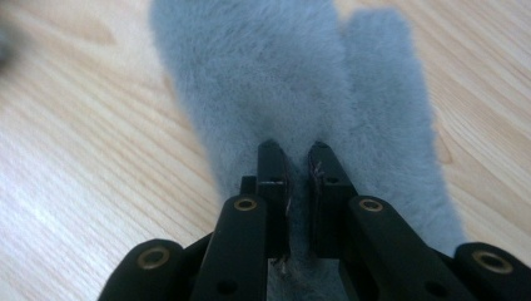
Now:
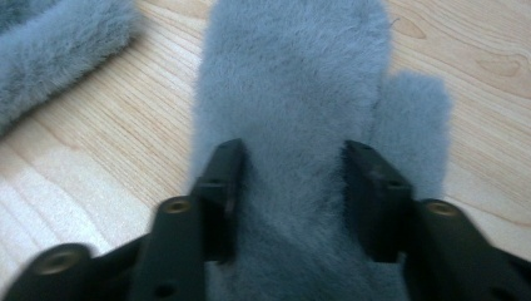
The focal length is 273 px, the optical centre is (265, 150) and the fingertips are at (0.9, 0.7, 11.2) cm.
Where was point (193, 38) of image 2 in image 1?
[81, 65]
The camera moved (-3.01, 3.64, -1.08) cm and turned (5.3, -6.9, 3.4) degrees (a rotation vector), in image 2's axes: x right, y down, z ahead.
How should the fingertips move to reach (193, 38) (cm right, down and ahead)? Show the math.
In image 1: (81, 65)
Lens distortion: small
With the camera's turn undone = (81, 65) rotated by (-5.3, 6.9, -3.4) degrees = (125, 106)
Parallax in x = 125 - 193 = -68 px
Pixels from centre = 125 - 265 = -140 px
Depth = (focal length · move right - pixels from centre · move ahead) / parallax = (273 · (-3.01) - (-140) · (-1.08)) / (-68) = (-821.73 - 151.2) / (-68) = -972.93 / (-68) = 14.3 cm
Right of the camera = (x - centre x) · depth / focal length = (193 - 265) · 14.3 / 273 = -3.8 cm
Down from the camera = (y - centre y) · depth / focal length = (38 - 150) · 14.3 / 273 = -5.9 cm
From the fingertips = (right, down, depth) - fingertips = (-3.8, -5.9, 14.3) - (0.9, 0.7, 11.2) = (-4.7, -6.6, 3.1) cm
Would closing now pinch that exact spot? no
